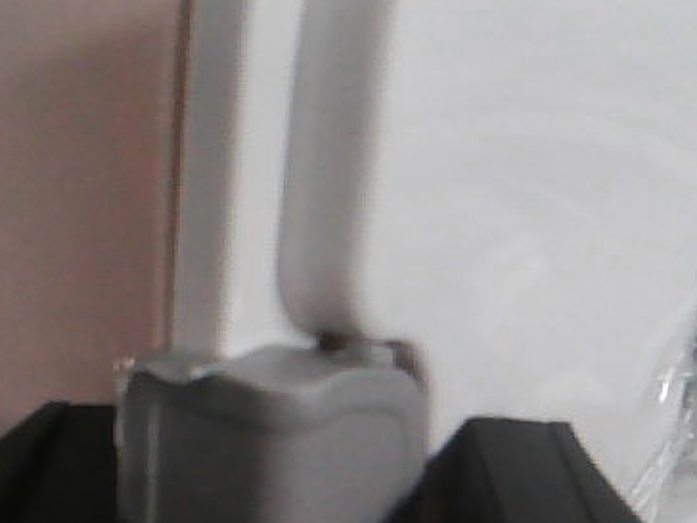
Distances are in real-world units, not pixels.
point <659, 102> to point <686, 73> dist ... 0.006 m.
point <297, 85> to point <293, 374> dist ... 0.028 m.
point <179, 75> depth estimate ... 0.090 m.
